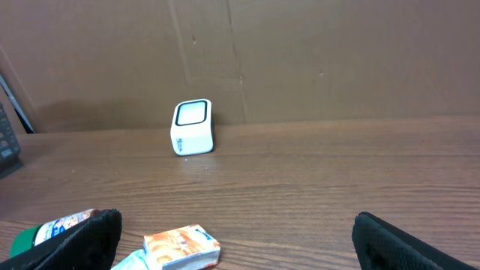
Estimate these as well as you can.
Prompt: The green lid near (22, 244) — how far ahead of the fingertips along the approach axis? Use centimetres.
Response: Approx. 12.5 cm.

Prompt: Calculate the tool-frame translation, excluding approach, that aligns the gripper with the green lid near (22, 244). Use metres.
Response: Shift 0.247 m to the left and 0.158 m down.

